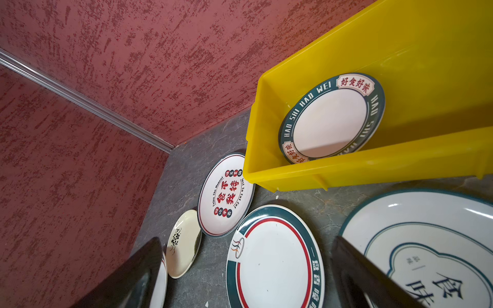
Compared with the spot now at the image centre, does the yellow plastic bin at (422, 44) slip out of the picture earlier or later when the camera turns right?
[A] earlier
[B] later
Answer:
[B] later
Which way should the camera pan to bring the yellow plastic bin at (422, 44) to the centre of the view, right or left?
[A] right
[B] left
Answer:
[A] right
